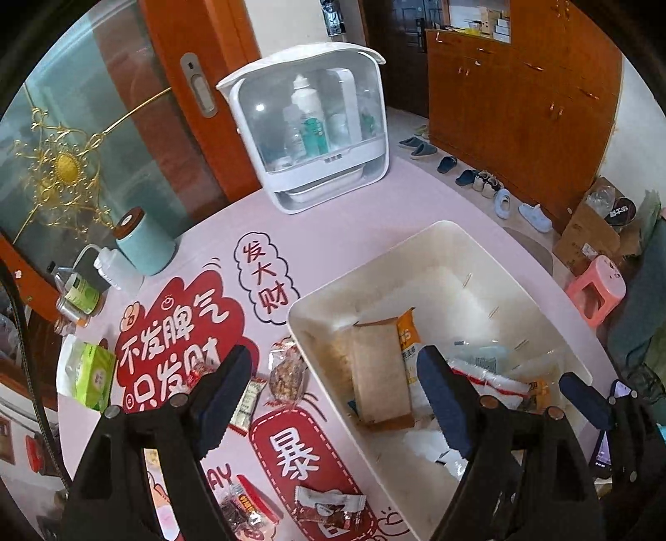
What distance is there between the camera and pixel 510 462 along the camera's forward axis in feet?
0.140

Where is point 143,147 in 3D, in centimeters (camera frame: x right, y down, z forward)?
(-41.7, -30.0, 39.7)

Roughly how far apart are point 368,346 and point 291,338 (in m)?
0.119

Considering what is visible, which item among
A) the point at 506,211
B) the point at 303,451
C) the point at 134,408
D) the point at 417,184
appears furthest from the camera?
the point at 506,211

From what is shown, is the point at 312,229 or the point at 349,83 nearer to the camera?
the point at 349,83

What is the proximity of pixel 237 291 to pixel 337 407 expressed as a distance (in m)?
0.277

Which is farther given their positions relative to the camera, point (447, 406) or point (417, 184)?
point (417, 184)

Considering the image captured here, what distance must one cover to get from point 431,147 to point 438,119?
0.262 m

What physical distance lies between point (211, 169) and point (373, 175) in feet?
1.222

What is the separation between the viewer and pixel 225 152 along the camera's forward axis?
495mm

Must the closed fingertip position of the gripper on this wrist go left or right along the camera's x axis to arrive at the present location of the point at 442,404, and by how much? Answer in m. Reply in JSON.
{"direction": "right", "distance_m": 0.042}

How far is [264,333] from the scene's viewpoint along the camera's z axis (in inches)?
14.38

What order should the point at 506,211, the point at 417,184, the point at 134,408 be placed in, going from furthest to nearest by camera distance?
the point at 506,211, the point at 417,184, the point at 134,408

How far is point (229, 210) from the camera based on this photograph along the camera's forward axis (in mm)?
558

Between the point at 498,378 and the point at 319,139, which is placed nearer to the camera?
the point at 498,378

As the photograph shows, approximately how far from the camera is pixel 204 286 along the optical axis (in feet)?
1.443

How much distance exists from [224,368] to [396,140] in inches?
96.01

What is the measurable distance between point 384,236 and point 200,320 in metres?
0.349

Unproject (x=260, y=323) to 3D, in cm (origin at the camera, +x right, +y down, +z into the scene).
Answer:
(-10.7, 6.3, 37.6)

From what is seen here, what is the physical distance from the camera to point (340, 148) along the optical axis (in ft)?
1.329

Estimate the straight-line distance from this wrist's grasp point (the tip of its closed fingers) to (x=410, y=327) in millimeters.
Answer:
181

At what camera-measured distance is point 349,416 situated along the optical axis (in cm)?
24.7

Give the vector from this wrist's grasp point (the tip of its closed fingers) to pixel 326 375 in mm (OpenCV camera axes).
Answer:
(-5, 72, 150)

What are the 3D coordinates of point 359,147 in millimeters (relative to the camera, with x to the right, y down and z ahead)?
(50, -240, 411)

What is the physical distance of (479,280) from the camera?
0.998ft

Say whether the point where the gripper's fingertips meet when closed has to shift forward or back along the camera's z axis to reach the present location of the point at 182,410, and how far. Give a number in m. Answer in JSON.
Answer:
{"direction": "back", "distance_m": 0.064}

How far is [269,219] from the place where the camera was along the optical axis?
1.668ft
